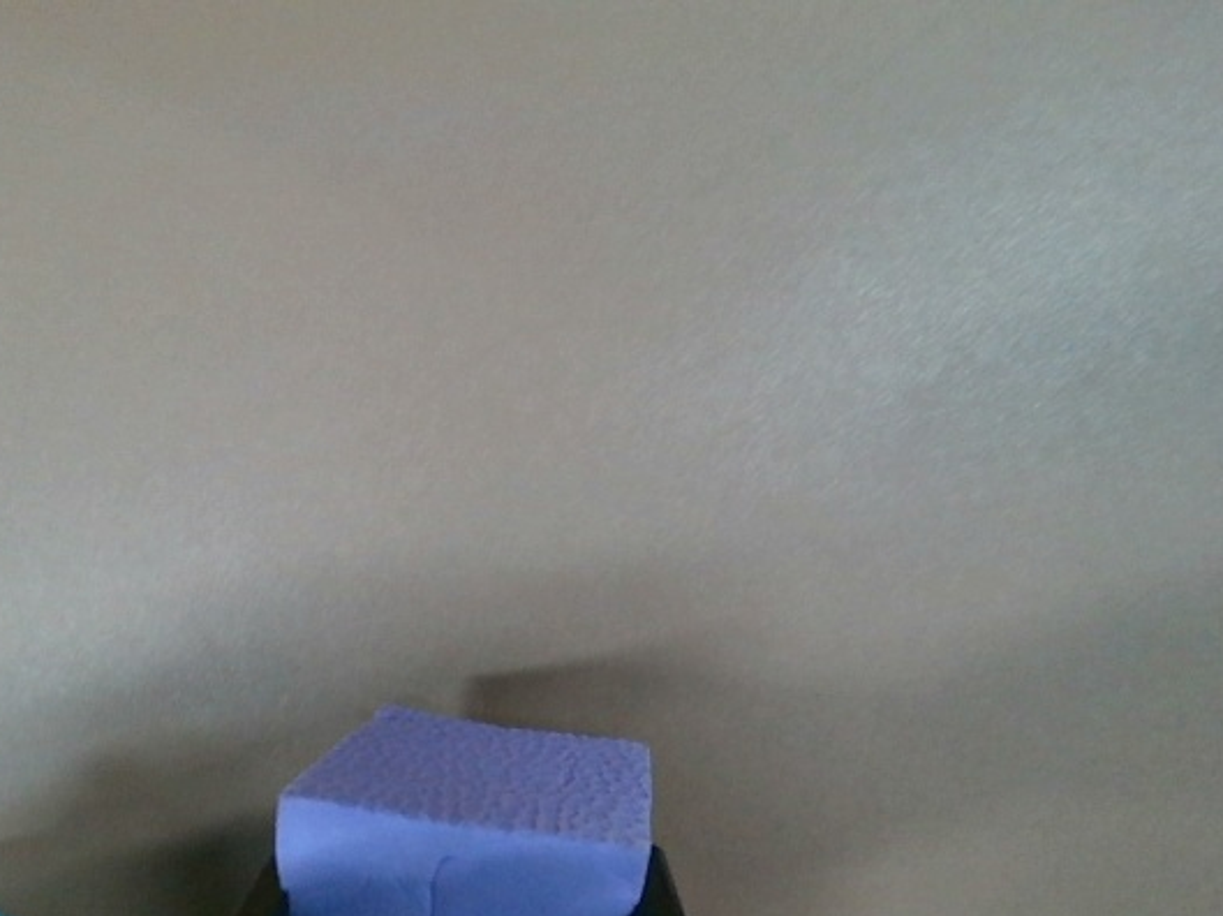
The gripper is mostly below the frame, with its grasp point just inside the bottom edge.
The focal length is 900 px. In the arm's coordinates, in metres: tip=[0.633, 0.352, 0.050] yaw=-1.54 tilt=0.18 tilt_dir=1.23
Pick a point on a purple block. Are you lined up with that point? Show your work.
Purple block: at (456, 891)
Where the gripper would land: (466, 884)
Offset right in the picture ~ 0.007 m
Offset up in the picture ~ 0.015 m
Picture right, in the arm's axes = (cos(yaw), sin(yaw)) = (cos(-1.54), sin(-1.54)) = (0.031, -1.000)
Picture up, in the arm's axes = (-sin(yaw), cos(yaw)) = (1.000, 0.031)
Move = offset right * picture right + offset up * picture up = 0.007 * (0.031, -1.000) + 0.015 * (1.000, 0.031) = (0.015, -0.007) m
Target = tip + move = (0.633, 0.352) + (0.015, -0.007) = (0.648, 0.345) m
Length of the move = sqrt(0.015**2 + (-0.007)**2) = 0.017 m
Lined up (within 0.02 m)? 0.017 < 0.02, so yes
